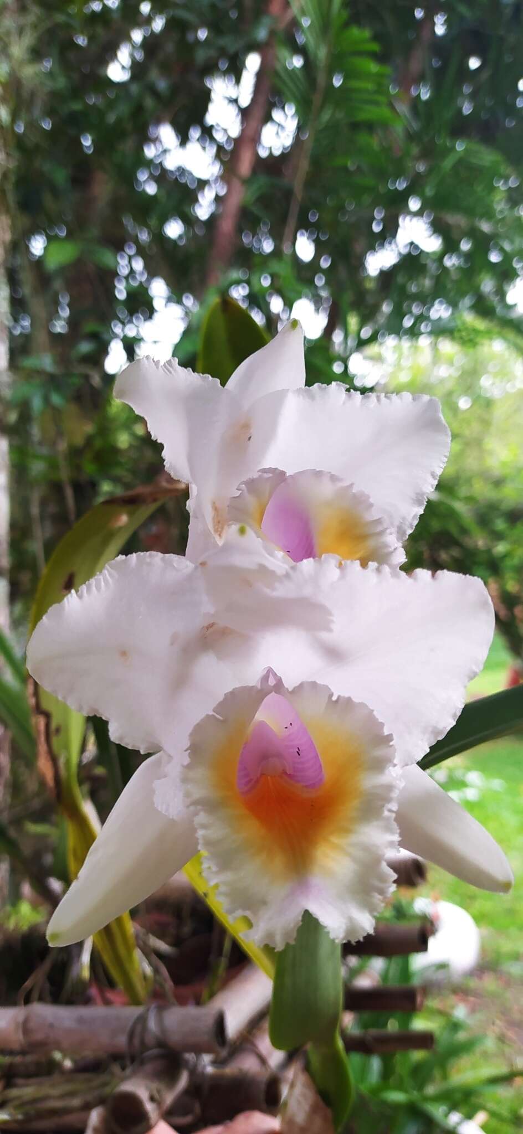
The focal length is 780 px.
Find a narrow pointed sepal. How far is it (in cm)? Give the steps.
Location: (125, 861)
Edges: (59, 945), (163, 754)
Apparent size = sqrt((163 - 59)**2 + (945 - 754)**2) = 217 px
True size ~ 6.9 cm
Distance from the camera = focal length * true size / apparent size = 780 * 6.9 / 217 = 24.8 cm
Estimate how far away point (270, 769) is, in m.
0.237
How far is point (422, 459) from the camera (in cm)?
26.2
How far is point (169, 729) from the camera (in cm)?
23.9
